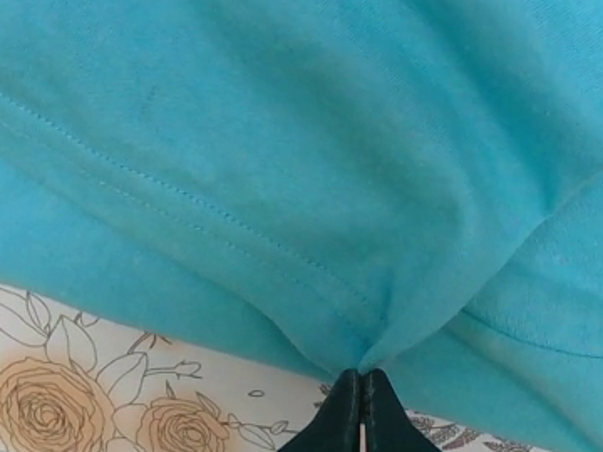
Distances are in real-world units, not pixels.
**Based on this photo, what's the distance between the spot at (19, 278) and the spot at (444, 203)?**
11.1 centimeters.

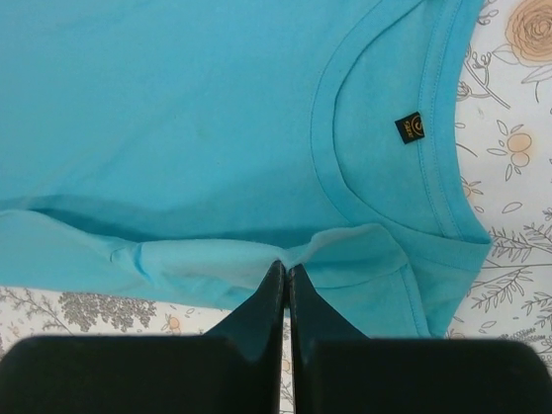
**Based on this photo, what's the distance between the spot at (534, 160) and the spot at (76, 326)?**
41.3 centimeters.

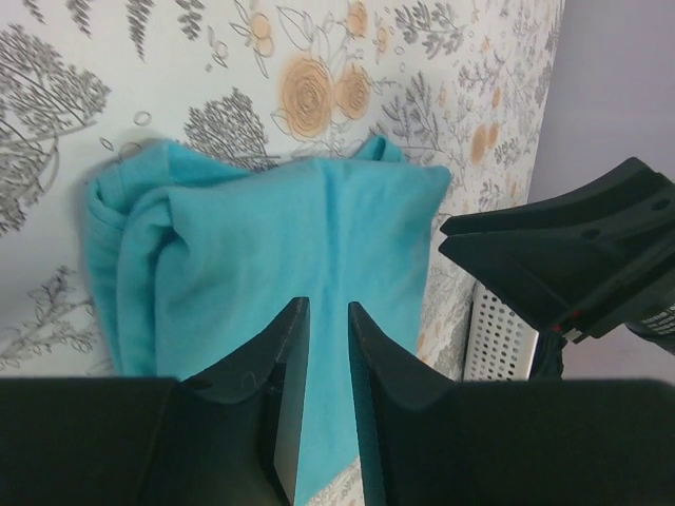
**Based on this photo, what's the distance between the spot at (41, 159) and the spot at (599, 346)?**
79.3 centimeters.

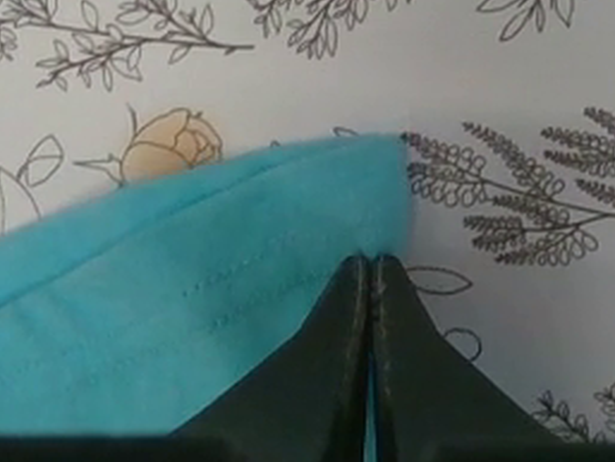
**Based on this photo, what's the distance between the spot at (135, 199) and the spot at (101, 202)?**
0.7 centimeters.

